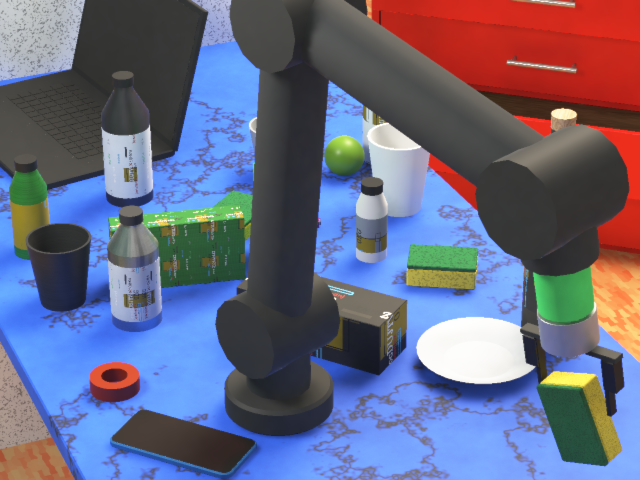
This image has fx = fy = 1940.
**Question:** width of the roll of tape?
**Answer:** 0.06 m

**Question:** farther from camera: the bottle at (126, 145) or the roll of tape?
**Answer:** the bottle

